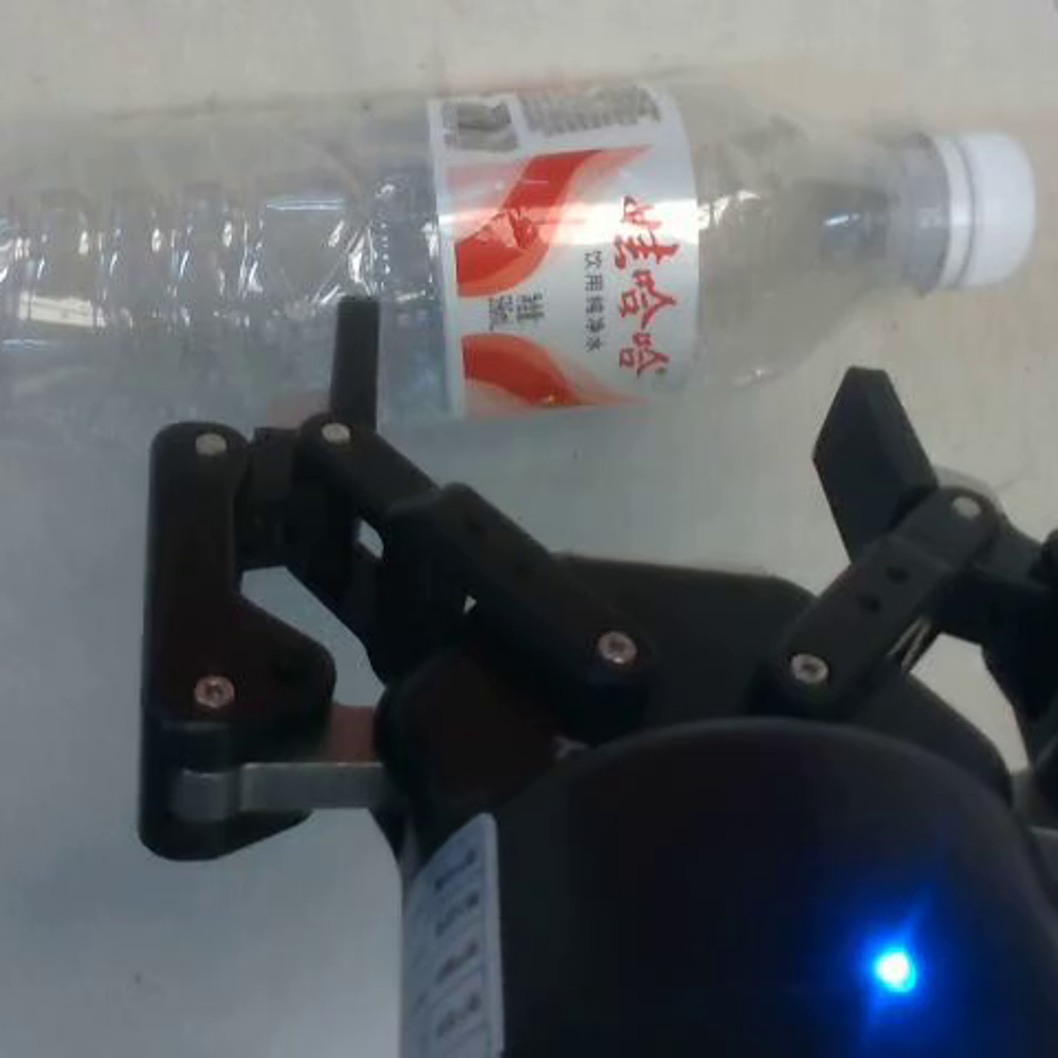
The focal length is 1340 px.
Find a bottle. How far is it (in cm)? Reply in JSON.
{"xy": [598, 243], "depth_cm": 25.0}
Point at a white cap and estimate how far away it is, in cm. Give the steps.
Position in the image: (988, 166)
Endpoints: (983, 133), (987, 282)
Apparent span = sqrt((987 - 983)^2 + (282 - 133)^2) = 149 px
True span: about 3.0 cm
Depth = focal length * true span / apparent span = 1340 * 3.0 / 149 = 27.0 cm
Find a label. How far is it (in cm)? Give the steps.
Position in the image: (567, 203)
Endpoints: (558, 91), (582, 403)
Apparent span = sqrt((582 - 558)^2 + (403 - 91)^2) = 313 px
True span: about 6.3 cm
Depth = focal length * true span / apparent span = 1340 * 6.3 / 313 = 27.0 cm
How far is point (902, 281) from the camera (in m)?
0.285
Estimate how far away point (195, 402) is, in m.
0.272
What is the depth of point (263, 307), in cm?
25.8
